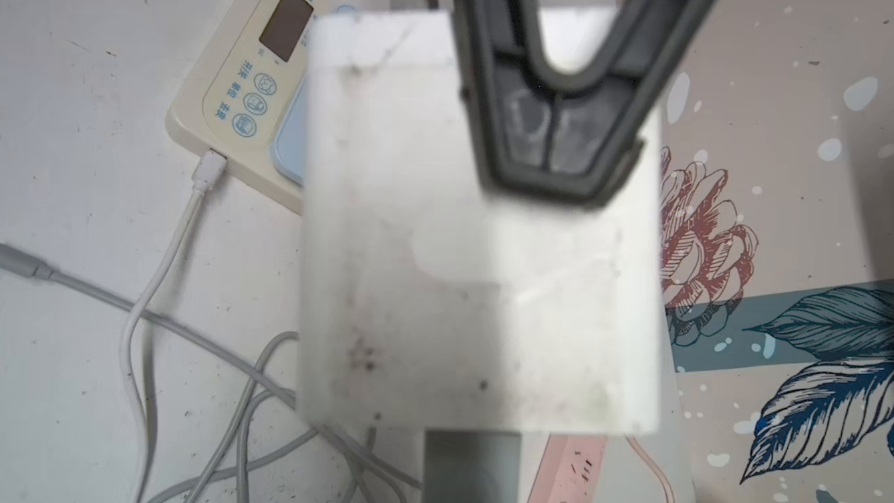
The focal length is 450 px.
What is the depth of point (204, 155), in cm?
23.6
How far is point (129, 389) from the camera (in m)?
0.197
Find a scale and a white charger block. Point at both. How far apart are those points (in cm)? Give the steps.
Scale: at (235, 111), depth ≈ 24.8 cm
White charger block: at (484, 314), depth ≈ 6.3 cm
Offset across the image ≈ 15.6 cm
Depth offset = 24.8 - 6.3 = 18.5 cm
Distance = √(offset across the image² + depth offset²) = √(15.6² + 18.5²) = 24.2 cm
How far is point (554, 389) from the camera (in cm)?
6.2
